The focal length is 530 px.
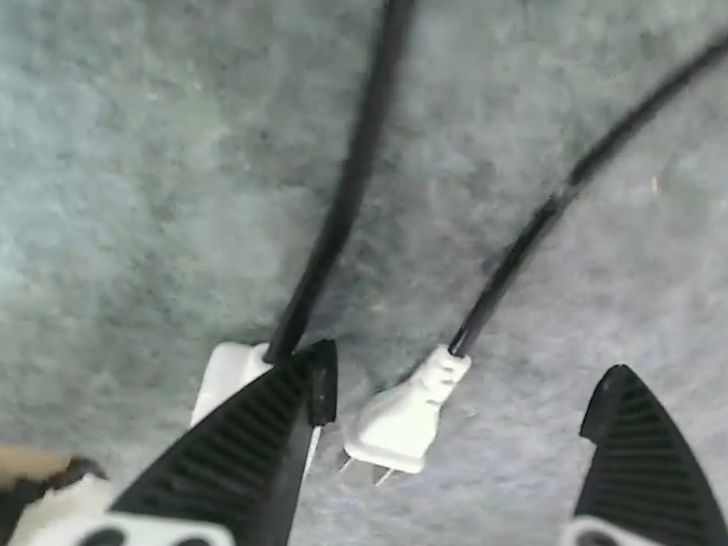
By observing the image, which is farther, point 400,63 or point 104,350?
point 104,350

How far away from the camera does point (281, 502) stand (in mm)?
95

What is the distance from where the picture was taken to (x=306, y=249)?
11.2 centimetres

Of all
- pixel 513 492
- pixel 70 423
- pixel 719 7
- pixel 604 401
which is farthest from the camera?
pixel 513 492

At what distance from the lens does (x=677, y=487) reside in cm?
8.5

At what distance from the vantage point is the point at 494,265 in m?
0.117

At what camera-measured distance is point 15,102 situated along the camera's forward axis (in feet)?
0.300

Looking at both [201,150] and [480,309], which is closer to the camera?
[201,150]

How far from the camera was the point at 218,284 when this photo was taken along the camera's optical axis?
115mm

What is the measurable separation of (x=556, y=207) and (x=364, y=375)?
61mm

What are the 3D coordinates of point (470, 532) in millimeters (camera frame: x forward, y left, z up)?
(193, -39, -94)

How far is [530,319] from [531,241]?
25mm

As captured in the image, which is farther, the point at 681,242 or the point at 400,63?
the point at 681,242

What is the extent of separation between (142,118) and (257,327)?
0.051 metres

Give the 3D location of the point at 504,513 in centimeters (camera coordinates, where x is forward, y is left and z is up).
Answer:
(18.7, -4.9, -8.5)

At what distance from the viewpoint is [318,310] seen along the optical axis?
0.121 m

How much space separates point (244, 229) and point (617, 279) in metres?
0.087

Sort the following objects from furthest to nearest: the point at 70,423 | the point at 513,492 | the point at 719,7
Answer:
1. the point at 513,492
2. the point at 70,423
3. the point at 719,7

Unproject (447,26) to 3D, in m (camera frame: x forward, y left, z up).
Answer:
(0.088, -0.014, 0.041)

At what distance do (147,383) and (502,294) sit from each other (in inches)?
3.47

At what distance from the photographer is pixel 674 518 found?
0.080 meters

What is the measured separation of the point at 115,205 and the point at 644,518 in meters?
0.106

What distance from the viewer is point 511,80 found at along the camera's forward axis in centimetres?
9.3
